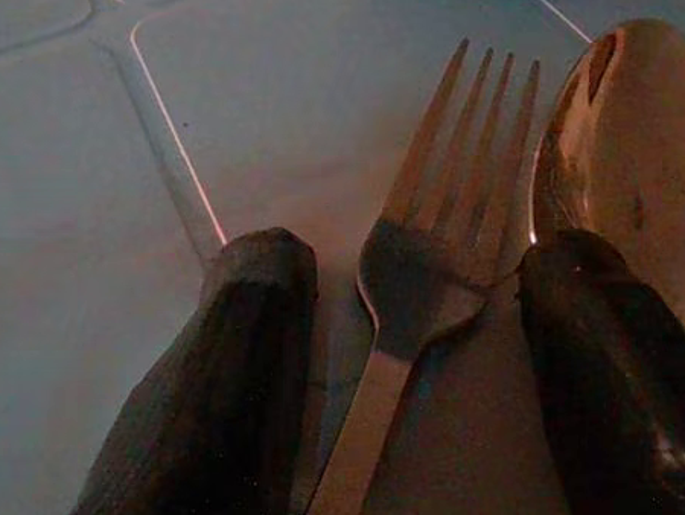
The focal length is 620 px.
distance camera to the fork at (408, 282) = 10.3 centimetres
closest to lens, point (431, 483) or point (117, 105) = point (431, 483)
